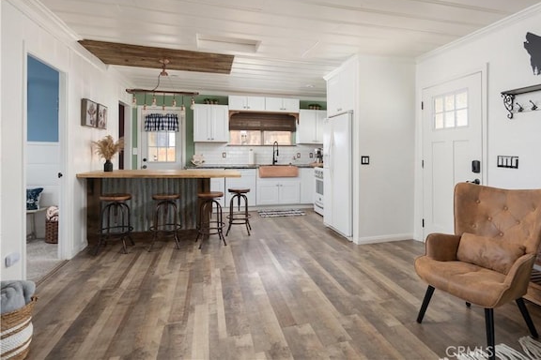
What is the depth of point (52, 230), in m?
4.125
